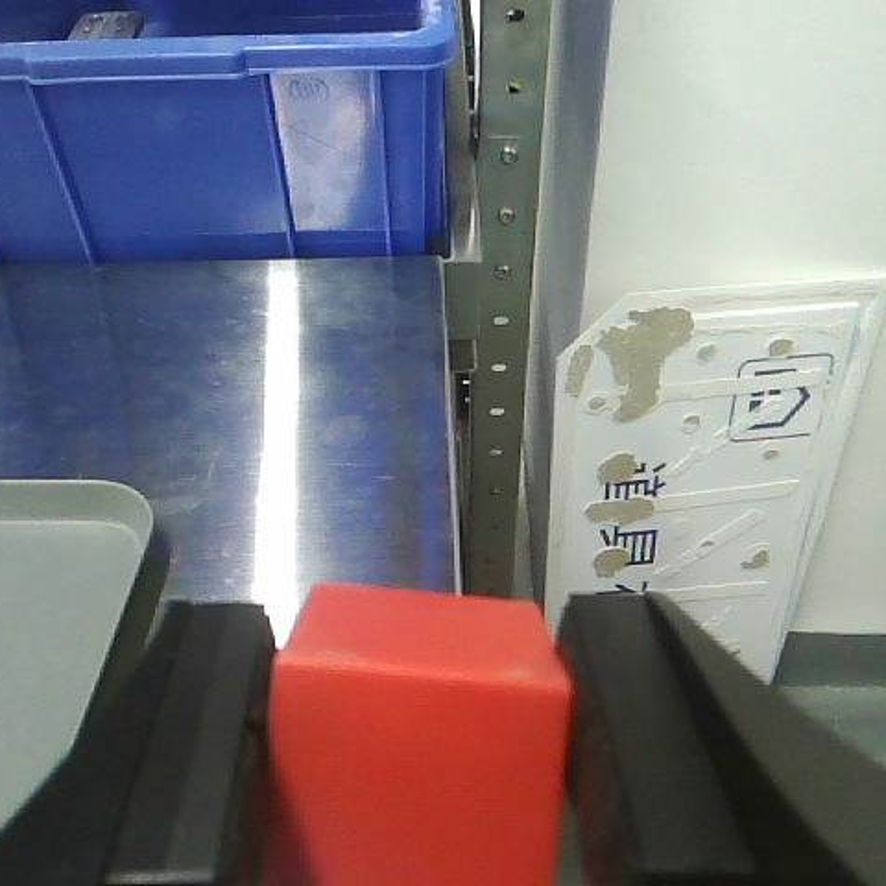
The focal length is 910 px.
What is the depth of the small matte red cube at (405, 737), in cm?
9.4
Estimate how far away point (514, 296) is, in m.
0.787
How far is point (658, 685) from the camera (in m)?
0.095
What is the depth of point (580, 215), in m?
0.863
